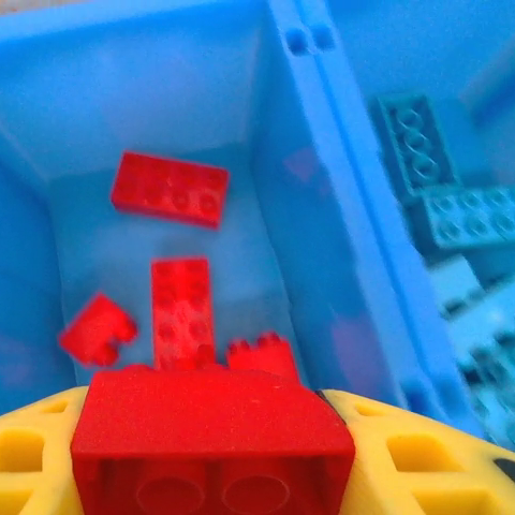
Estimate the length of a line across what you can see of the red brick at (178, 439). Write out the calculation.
Physical size ≈ 4.4 cm
Edges: (72, 439), (352, 439)
Apparent size = 352 - 72 = 280 px
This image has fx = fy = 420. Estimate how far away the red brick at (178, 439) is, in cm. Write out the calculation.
Distance = focal length · physical size / apparent size = 420 · 4.4 / 280 = 6.6 cm
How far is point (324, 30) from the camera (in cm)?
16.2
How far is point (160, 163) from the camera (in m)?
0.244
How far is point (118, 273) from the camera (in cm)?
24.7
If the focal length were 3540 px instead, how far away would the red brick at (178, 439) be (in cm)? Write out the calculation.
Distance = focal length · physical size / apparent size = 3540 · 4.4 / 280 = 55.6 cm
